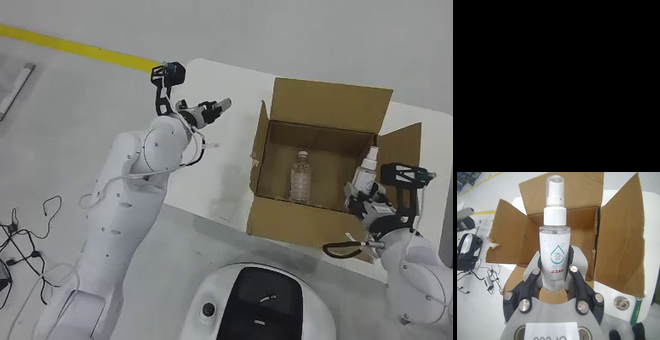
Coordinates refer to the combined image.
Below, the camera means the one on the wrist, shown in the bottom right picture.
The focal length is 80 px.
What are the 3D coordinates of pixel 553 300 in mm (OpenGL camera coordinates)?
(-15, -122, -218)

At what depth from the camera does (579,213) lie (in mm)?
278

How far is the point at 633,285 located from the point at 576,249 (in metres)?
0.110

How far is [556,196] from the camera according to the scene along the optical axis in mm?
74

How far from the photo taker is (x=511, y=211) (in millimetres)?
278

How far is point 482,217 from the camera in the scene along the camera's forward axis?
76.16 inches

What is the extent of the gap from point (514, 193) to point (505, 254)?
2.098 meters

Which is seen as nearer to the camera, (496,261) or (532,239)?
(496,261)

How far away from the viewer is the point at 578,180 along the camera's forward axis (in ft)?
0.693

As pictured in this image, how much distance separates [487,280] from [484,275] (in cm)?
26.1

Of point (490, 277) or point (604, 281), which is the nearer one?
point (604, 281)

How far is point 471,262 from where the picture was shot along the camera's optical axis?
156.3 centimetres

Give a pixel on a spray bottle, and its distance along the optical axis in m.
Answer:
(555, 248), 0.085 m

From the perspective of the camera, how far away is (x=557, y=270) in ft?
0.321

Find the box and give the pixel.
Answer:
(582, 219)

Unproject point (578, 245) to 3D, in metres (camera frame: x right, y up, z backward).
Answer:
(0.098, 0.054, -0.402)

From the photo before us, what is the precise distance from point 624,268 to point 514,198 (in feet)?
7.305

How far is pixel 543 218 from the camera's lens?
0.339 m

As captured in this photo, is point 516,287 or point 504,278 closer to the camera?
point 516,287
